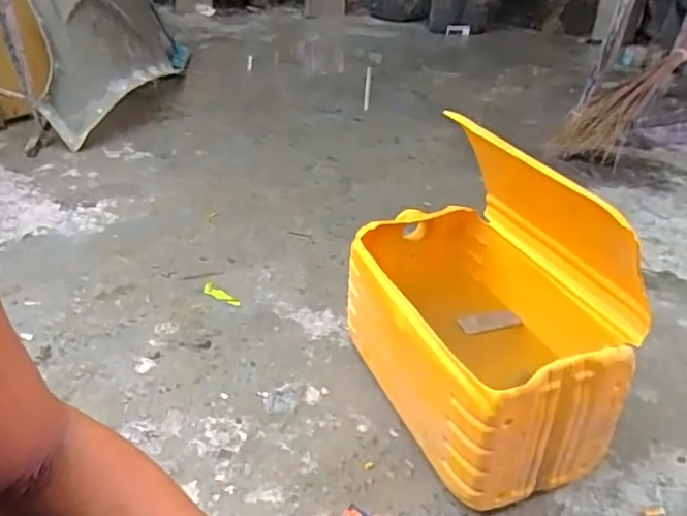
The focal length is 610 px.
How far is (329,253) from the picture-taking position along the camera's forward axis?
4.457 ft

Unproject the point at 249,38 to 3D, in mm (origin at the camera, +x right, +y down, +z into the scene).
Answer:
(-435, -1003, 2755)

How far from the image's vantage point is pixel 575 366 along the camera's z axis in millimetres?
756

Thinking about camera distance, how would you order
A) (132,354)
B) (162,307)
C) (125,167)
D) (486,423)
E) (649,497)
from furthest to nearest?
(125,167), (162,307), (132,354), (649,497), (486,423)

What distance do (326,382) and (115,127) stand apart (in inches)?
52.33

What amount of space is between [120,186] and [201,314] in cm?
59.4

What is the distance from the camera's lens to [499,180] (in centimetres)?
94.7

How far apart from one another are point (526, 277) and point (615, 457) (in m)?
0.29

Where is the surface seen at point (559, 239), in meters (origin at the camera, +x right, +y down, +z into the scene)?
(0.291, -0.026, 0.878)

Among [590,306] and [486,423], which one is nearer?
[486,423]

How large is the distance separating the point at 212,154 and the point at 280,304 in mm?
746

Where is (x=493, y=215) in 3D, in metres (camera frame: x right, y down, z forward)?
(0.239, -0.070, 1.032)

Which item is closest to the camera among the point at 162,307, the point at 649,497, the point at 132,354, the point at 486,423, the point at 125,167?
the point at 486,423

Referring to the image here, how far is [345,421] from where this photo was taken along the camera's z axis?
0.97m

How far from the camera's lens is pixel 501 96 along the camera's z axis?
2388 millimetres

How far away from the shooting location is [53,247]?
1.30 m

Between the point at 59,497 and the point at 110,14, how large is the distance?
1800mm

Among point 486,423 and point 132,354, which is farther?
point 132,354

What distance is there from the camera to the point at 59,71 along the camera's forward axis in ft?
5.51

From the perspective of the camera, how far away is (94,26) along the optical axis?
5.771ft

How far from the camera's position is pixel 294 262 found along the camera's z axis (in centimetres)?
133.5

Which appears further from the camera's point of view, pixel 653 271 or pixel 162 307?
pixel 653 271

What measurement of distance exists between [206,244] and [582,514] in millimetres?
893
